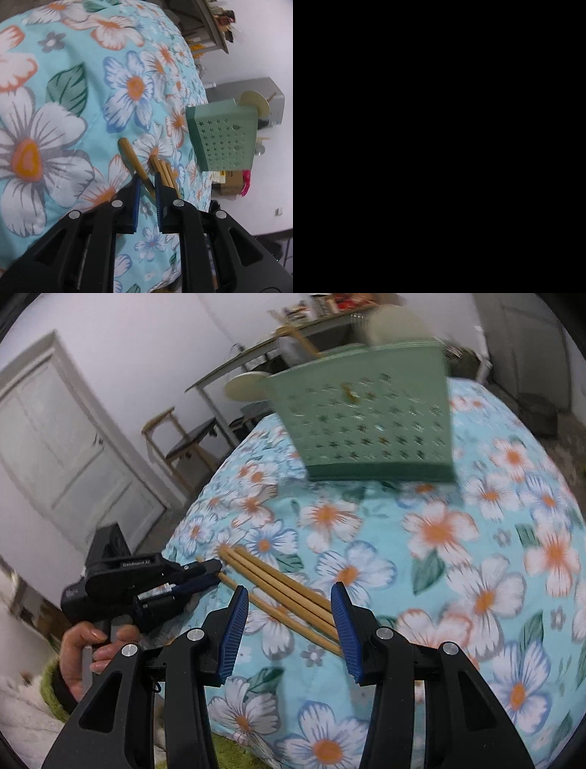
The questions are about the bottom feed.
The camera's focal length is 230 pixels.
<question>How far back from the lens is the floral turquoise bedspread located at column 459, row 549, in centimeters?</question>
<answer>That's 14.8 centimeters.</answer>
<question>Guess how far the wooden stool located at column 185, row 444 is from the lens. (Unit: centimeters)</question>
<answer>136.7 centimeters or so.</answer>
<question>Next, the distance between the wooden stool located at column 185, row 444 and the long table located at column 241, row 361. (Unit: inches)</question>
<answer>Around 27.3 inches, point to point.</answer>
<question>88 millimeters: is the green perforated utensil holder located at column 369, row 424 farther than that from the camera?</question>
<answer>yes</answer>
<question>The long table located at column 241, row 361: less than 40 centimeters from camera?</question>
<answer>no</answer>
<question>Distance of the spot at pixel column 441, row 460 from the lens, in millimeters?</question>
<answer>It's 188 millimeters away.</answer>
